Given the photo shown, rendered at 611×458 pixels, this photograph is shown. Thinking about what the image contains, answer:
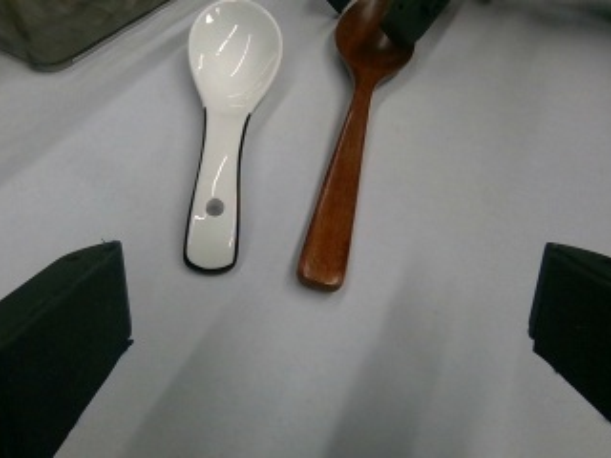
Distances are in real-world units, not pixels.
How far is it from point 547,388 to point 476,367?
0.023m

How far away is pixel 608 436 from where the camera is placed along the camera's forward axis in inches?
4.95

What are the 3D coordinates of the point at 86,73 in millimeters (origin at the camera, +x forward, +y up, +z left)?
(181, 70, 98)

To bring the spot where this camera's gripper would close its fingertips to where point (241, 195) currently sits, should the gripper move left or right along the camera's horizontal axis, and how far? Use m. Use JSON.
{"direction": "left", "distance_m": 0.030}

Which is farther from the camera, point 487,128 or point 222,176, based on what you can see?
point 487,128

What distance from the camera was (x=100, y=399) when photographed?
0.107 m

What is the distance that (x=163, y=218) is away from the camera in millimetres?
144

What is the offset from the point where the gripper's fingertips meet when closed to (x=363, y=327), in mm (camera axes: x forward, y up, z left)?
(19, -24, -13)

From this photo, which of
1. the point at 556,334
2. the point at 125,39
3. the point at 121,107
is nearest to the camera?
the point at 556,334

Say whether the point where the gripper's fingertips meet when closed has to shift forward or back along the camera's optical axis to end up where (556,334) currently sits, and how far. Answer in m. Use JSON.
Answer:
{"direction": "back", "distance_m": 0.038}

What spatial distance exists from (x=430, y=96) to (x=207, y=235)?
14.3cm

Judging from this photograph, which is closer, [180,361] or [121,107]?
[180,361]

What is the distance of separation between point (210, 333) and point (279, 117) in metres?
0.103

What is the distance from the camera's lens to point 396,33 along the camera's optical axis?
0.199 meters

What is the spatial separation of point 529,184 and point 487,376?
9.7cm

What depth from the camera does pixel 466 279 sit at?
0.150 metres

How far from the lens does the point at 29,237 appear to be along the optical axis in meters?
0.131

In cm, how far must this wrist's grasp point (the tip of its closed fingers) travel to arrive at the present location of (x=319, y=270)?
2.3

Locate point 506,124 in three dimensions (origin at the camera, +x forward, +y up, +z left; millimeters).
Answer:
(210, 52, -100)

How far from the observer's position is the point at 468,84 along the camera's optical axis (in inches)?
8.85

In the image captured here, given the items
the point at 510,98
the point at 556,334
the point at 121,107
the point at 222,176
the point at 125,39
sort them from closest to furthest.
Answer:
the point at 556,334, the point at 222,176, the point at 121,107, the point at 125,39, the point at 510,98

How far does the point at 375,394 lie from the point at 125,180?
0.371 feet

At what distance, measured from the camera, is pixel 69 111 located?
0.546 ft

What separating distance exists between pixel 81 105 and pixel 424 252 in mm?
151

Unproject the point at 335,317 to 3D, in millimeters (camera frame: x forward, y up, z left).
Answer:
(133, -28, -9)

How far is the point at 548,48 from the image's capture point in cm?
26.4

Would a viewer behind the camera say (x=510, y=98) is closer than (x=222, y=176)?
No
